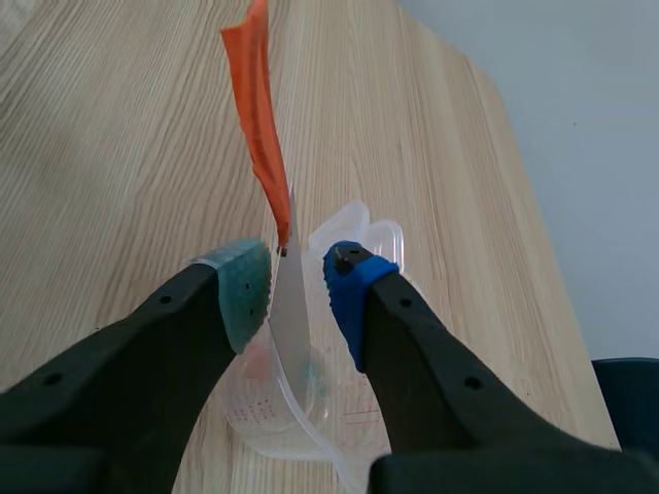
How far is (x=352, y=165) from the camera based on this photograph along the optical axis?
0.357 meters

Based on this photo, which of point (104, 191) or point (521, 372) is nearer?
point (104, 191)

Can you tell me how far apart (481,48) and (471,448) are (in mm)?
833

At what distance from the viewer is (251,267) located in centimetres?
11.6

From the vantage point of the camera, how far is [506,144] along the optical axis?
1.910 feet

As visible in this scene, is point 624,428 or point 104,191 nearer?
point 104,191

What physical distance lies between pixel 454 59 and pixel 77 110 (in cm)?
55.9

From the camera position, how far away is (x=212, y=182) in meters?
0.266

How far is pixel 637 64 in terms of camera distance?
580mm

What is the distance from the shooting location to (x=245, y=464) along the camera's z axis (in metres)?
0.199

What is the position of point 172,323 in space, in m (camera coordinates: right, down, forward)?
(-0.034, 0.016, 0.082)

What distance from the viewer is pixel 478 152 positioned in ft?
1.688

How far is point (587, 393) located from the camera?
40.2 centimetres

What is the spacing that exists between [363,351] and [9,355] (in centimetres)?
15.9

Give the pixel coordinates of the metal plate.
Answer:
[290,329]

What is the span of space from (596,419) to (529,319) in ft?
0.376

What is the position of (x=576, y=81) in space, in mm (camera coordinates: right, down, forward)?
(385, -262, 639)

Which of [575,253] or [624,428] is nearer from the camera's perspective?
[624,428]

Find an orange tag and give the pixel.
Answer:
[259,125]
